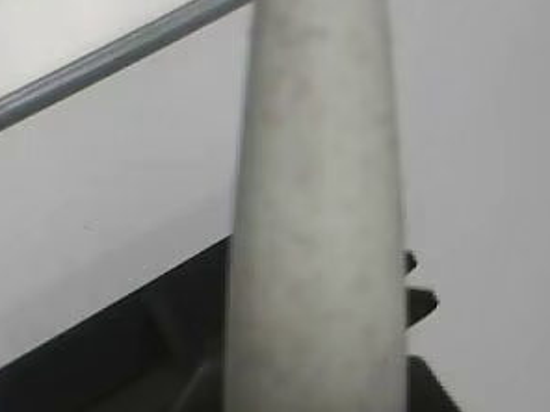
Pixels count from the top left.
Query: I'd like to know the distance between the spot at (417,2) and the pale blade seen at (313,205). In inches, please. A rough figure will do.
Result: 14
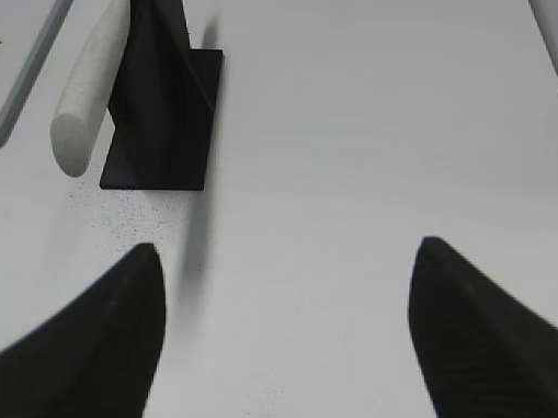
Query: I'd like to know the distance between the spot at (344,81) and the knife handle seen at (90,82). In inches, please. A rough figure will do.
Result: 10
